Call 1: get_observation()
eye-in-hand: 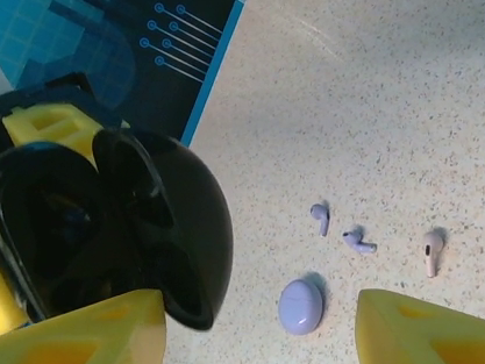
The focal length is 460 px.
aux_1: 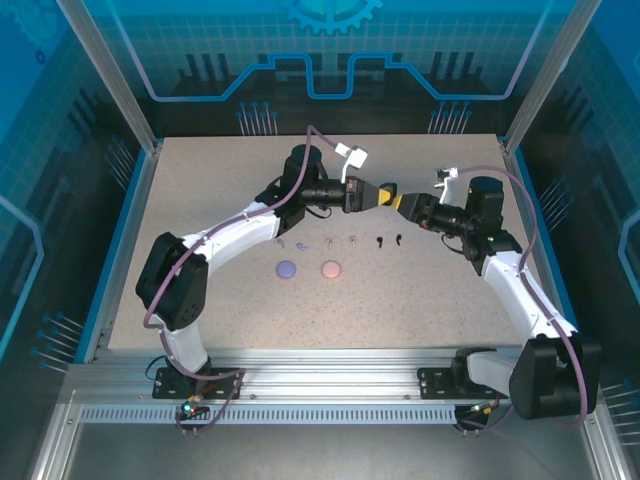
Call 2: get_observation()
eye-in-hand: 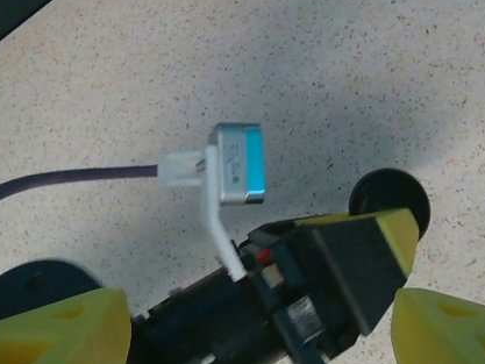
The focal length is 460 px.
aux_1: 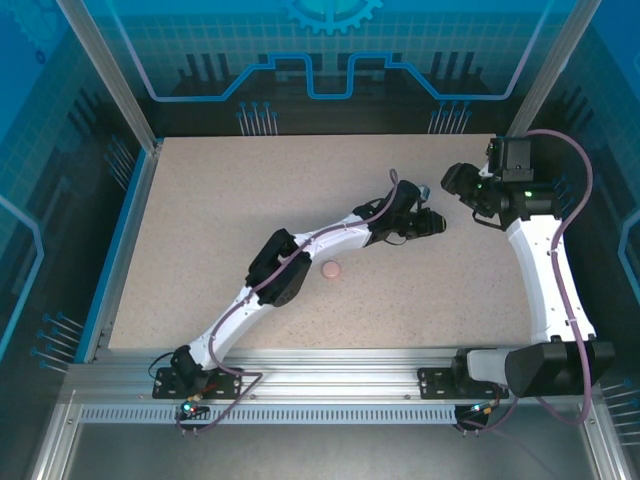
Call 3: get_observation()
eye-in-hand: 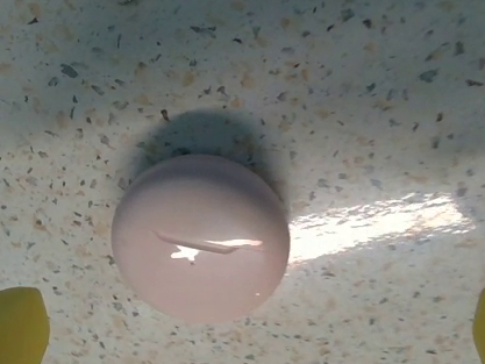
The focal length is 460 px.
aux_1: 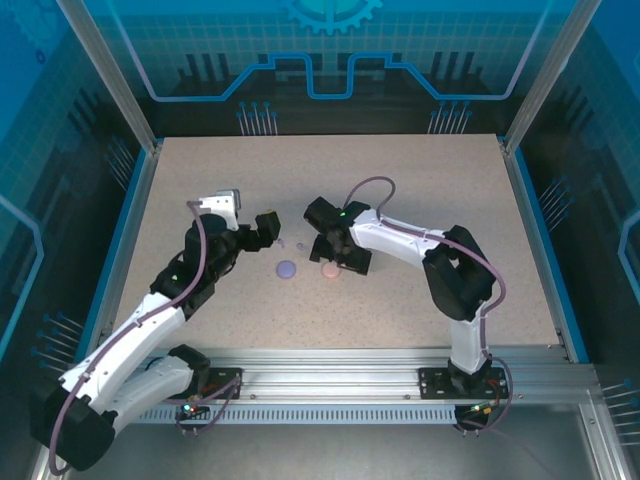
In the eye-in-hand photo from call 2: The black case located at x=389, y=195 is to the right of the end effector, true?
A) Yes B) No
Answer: A)
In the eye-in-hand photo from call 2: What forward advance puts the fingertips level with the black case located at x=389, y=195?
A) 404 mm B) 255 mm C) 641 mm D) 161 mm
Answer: D)
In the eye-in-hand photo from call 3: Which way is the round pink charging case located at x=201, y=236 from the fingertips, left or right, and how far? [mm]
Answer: 15 mm to the left
